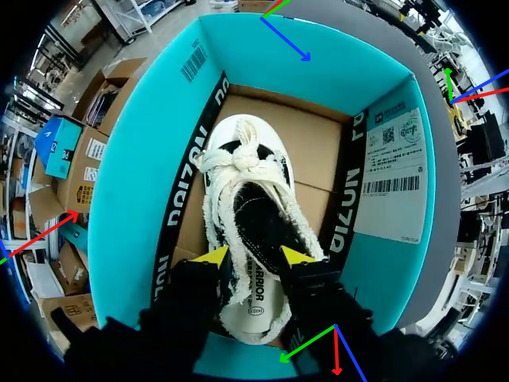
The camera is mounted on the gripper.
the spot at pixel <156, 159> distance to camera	12 cm
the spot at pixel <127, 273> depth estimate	10 cm
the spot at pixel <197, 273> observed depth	8 cm
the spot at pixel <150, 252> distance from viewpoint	14 cm
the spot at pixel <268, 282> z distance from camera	15 cm
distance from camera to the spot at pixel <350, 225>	16 cm
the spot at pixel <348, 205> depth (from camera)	17 cm
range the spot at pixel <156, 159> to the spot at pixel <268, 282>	16 cm
